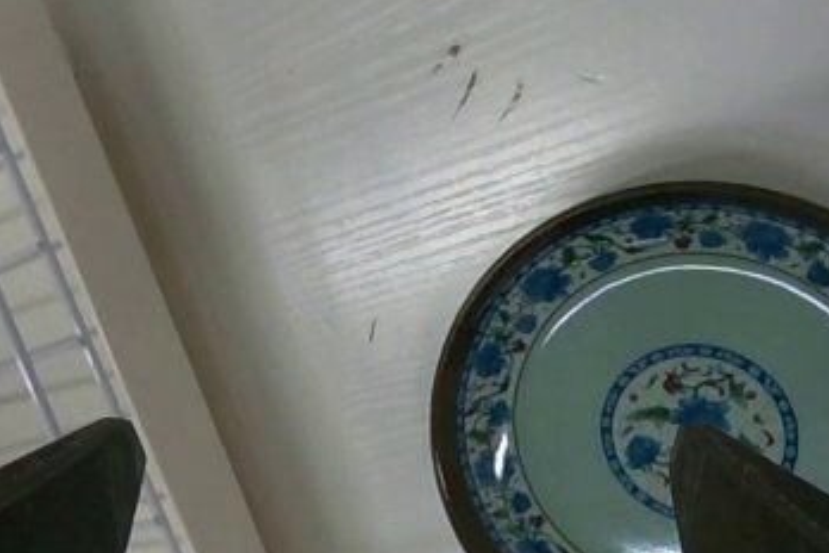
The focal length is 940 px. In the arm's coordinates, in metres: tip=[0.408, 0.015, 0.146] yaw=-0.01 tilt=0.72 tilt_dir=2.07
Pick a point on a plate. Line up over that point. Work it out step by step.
Plate: pixel (663, 308)
Spot straight below the gripper: (596, 289)
Offset right in the picture ≈ 0.018 m
Offset up in the picture ≈ -0.004 m
Picture right, in the arm's axes = (cos(yaw), sin(yaw)) = (cos(-0.01), sin(-0.01)) = (1.000, -0.010)
Picture up, in the arm's axes = (-sin(yaw), cos(yaw)) = (0.010, 1.000)
Move = offset right · picture right + offset up · picture up = 0.018 · (1.000, -0.010) + (-0.004) · (0.010, 1.000) = (0.018, -0.004) m
Goal = tip + move = (0.408, 0.015) + (0.018, -0.004) = (0.426, 0.011) m
Distance to move = √(0.018² + (-0.004)²) = 0.018 m
Lined up before moving (within 0.02 m)? 0.018 < 0.02, so yes
